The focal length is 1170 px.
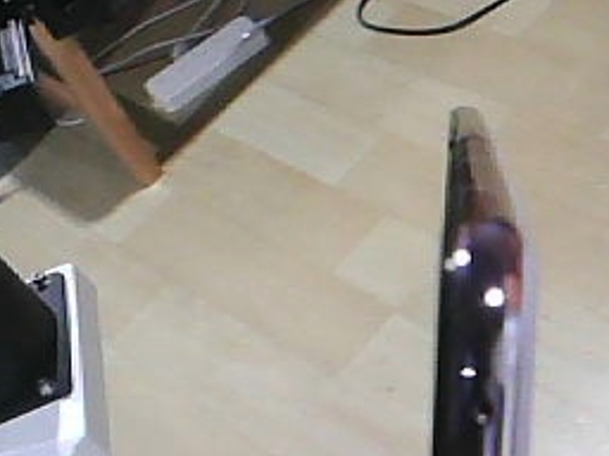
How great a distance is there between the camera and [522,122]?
169.3 cm

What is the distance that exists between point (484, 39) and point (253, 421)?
2.388ft

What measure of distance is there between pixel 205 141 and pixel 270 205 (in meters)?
0.215

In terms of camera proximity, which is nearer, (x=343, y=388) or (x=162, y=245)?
(x=343, y=388)

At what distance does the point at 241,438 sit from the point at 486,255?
1427mm

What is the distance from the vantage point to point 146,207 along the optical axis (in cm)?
187.2

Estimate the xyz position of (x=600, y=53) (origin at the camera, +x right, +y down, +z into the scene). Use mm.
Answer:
(440, -262, 1731)

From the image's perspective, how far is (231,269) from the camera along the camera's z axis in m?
1.711

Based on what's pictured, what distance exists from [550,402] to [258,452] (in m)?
0.371

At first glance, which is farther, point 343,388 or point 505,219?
point 343,388

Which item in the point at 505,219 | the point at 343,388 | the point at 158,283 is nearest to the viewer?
the point at 505,219

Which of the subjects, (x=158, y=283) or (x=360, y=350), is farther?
(x=158, y=283)

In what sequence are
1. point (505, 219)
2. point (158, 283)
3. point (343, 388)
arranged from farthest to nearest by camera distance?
point (158, 283) > point (343, 388) > point (505, 219)

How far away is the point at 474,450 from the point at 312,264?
1.558m

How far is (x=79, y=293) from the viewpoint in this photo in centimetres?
61.9

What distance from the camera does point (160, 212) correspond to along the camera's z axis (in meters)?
1.852

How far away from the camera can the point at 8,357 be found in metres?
0.537

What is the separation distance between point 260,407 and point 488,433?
4.723 feet

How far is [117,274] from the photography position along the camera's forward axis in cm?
179.1

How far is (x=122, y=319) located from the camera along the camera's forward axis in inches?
68.04

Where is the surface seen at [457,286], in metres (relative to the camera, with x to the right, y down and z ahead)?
(0.013, 0.005, 0.101)

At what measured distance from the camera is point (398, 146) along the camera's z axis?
5.772 feet

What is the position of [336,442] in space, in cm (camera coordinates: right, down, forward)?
(3.9, 26.4, 143.9)
